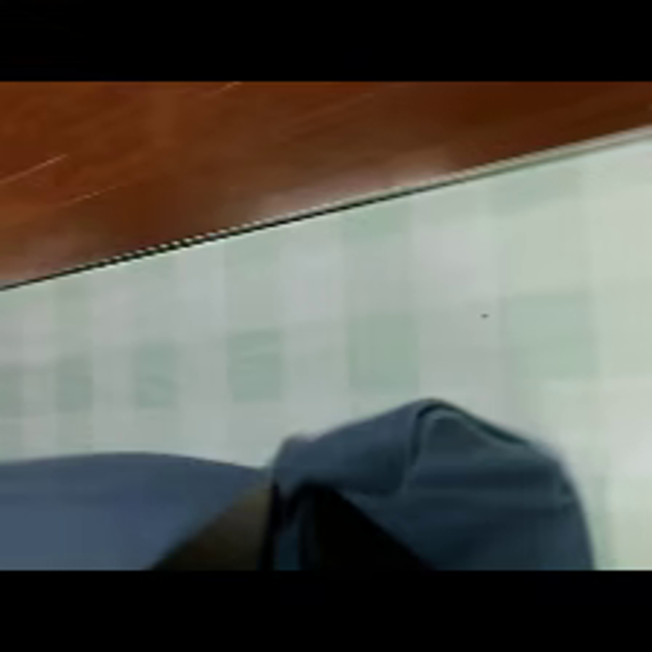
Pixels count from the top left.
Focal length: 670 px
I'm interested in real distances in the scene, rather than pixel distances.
spatial distance the spot at (638, 432) to the spot at (251, 531) = 8 in.
the spot at (638, 432) z-depth = 11 in.
deeper of the spot at (251, 531) and the spot at (539, 408) = The spot at (539, 408).
